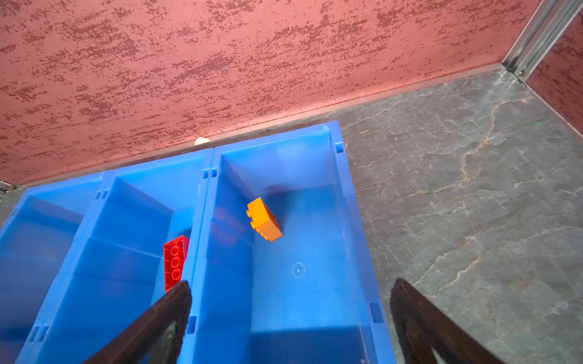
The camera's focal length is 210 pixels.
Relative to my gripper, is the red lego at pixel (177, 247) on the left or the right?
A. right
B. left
B
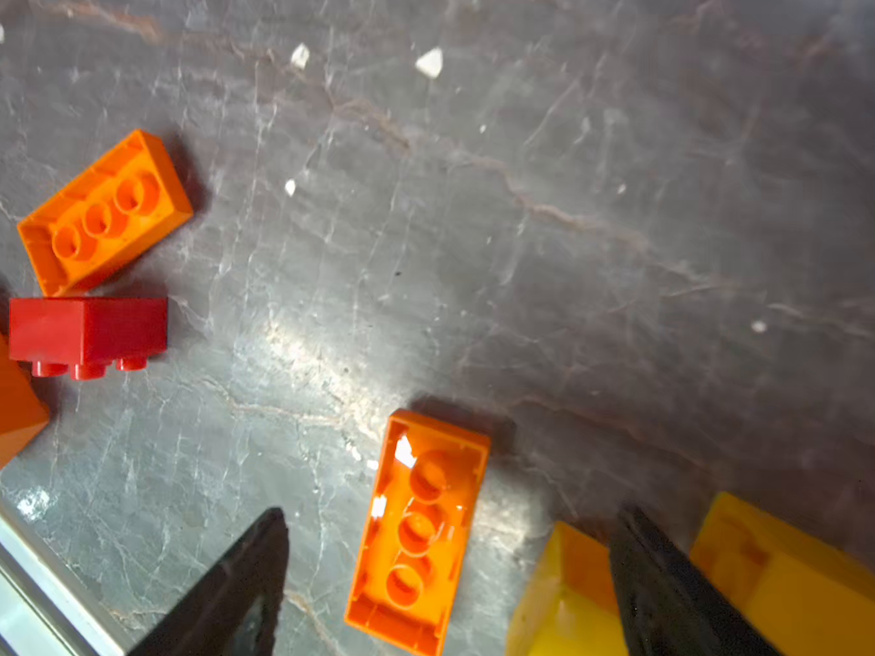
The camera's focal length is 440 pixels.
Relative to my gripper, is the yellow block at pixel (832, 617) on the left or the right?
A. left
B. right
B
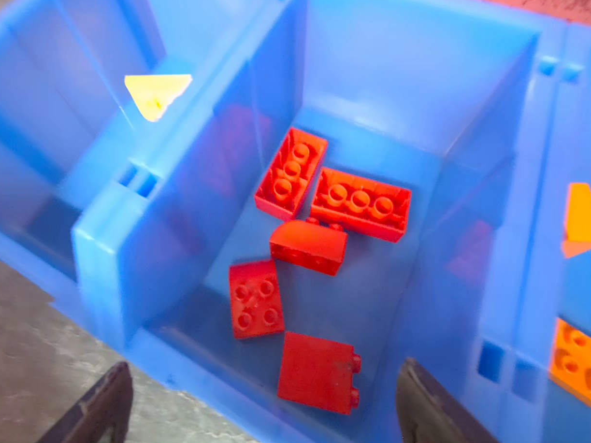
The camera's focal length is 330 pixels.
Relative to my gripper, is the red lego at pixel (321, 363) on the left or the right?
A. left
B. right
B
